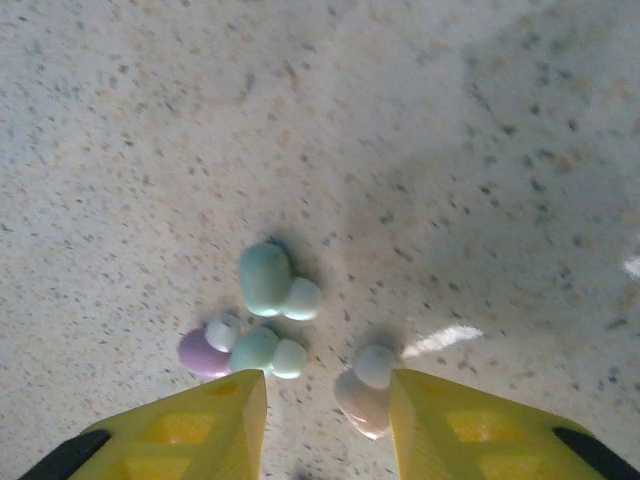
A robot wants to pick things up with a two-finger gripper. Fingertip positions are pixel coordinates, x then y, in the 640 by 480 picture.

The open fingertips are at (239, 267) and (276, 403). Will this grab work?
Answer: No

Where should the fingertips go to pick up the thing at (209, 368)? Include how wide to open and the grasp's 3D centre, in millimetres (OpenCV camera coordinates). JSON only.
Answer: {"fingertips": [[223, 286], [257, 384]], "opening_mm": 40, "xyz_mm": [-28, 32, 135]}

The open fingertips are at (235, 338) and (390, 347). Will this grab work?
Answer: No

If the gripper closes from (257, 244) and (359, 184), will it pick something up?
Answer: No

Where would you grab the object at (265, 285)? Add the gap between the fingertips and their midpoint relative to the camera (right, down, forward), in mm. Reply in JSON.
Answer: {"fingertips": [[243, 306], [328, 251]], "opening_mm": 39, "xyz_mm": [-12, 11, 118]}

